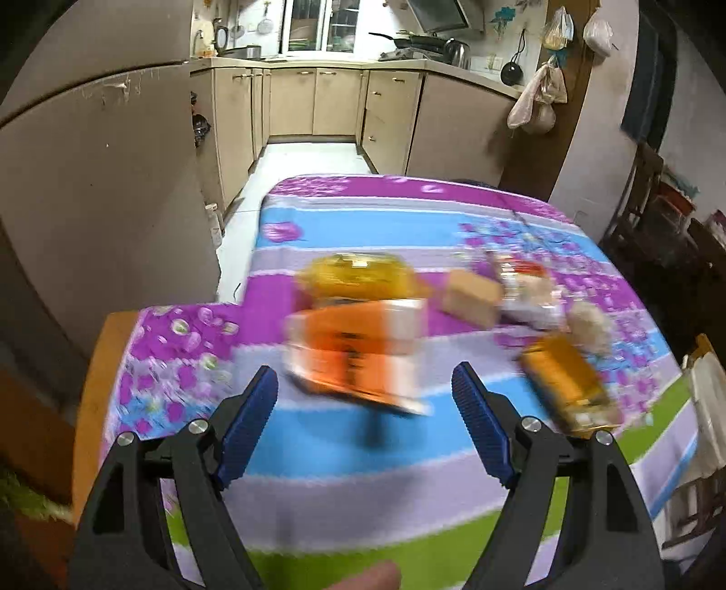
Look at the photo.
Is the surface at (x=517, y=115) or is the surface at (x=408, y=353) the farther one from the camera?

The surface at (x=517, y=115) is further away.

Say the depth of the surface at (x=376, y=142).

Roughly 156.7 cm from the viewpoint.

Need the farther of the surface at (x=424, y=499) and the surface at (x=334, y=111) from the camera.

I think the surface at (x=334, y=111).

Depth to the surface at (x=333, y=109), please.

It's roughly 207.2 cm from the lens.

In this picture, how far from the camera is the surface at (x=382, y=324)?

16.5 cm or so.

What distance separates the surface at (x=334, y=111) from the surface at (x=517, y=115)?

roughly 182.6 cm

